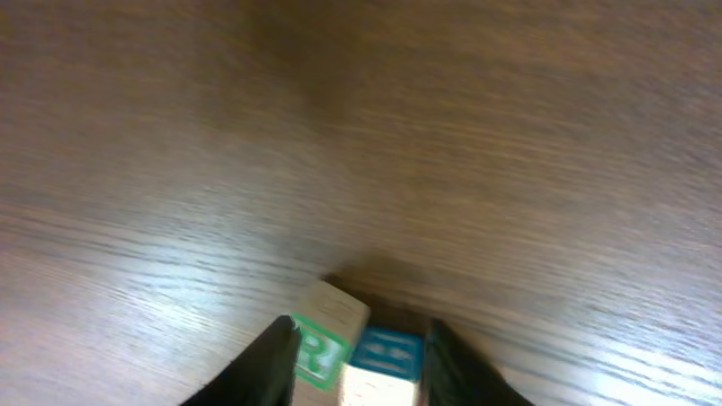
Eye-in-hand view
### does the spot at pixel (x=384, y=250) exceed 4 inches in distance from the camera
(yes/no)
yes

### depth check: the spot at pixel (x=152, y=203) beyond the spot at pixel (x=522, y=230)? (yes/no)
yes

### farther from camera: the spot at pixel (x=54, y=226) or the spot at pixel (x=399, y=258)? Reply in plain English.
It would be the spot at pixel (x=54, y=226).

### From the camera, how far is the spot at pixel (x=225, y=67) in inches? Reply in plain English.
That's 6.5 inches.

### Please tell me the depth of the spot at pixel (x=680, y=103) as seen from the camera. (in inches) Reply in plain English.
Around 4.9 inches.

